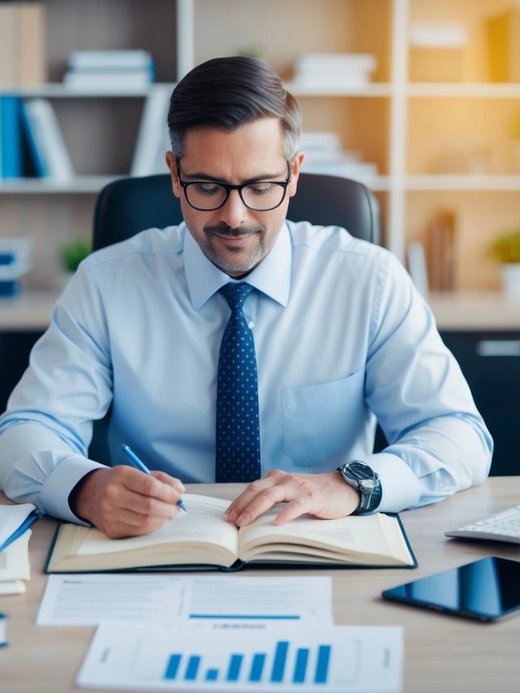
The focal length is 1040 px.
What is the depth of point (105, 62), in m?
3.205
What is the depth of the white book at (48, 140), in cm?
323.4
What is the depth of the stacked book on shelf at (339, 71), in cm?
321.9
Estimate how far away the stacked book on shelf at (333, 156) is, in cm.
326.6
